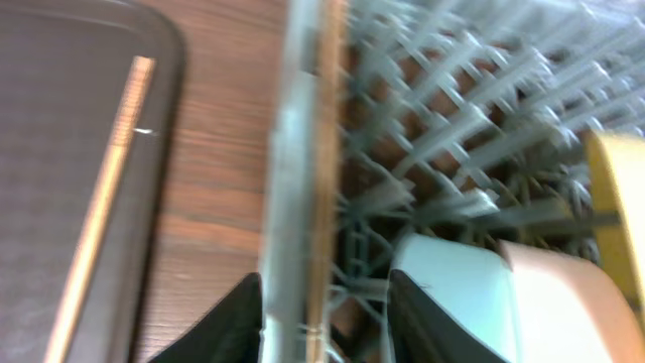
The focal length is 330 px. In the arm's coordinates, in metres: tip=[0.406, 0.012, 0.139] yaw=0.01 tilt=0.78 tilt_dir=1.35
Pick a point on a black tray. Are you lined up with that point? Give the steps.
Black tray: pixel (73, 40)
Going straight down, the gripper lands at: (290, 295)
Error right in the image ≈ -0.160 m
Error up in the image ≈ 0.177 m
Image right, in the arm's axes = (cos(yaw), sin(yaw)) = (cos(0.01), sin(0.01)) = (1.000, 0.010)
Image up, in the arm's axes = (-sin(yaw), cos(yaw)) = (-0.010, 1.000)
Move = error right × image right + error up × image up = -0.160 × (1.000, 0.010) + 0.177 × (-0.010, 1.000) = (-0.162, 0.175) m
New position = tip + move = (0.406, 0.012) + (-0.162, 0.175) = (0.244, 0.187) m
Distance to move = √((-0.162)² + 0.175²) = 0.238 m
Lined up (within 0.02 m)? 0.238 ≥ 0.02, so no
